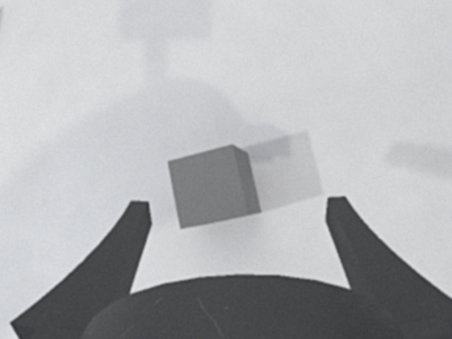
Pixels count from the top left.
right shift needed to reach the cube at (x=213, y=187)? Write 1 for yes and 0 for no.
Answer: 0
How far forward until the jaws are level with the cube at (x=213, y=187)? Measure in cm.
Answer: 5.5 centimeters.
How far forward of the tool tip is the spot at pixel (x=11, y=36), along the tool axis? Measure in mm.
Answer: 209 millimeters.
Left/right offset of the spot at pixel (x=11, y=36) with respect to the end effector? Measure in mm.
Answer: 223 millimeters to the left.
